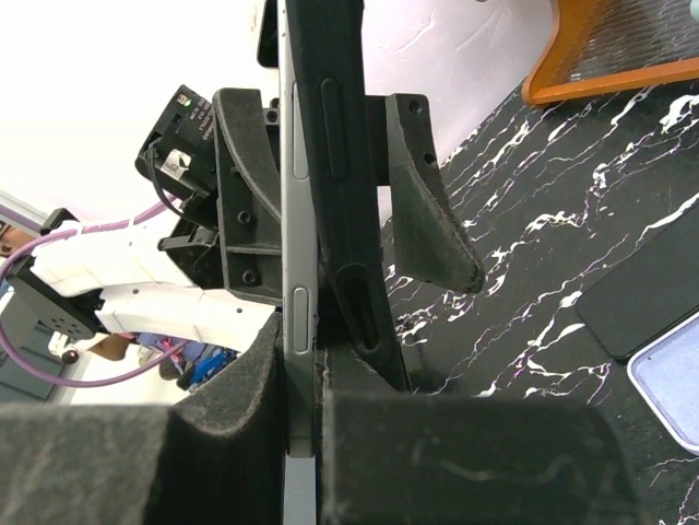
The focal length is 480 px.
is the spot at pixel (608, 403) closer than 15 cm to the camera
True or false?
false
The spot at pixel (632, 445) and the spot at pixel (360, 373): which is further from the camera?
spot at pixel (632, 445)
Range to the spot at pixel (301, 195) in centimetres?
9.3
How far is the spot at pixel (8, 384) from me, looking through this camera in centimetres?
207.3
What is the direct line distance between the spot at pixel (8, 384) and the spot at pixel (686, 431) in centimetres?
254.8
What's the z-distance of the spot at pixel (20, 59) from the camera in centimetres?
58.3
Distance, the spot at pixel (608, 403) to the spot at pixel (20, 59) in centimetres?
74.2
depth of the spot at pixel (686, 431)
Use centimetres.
28.9
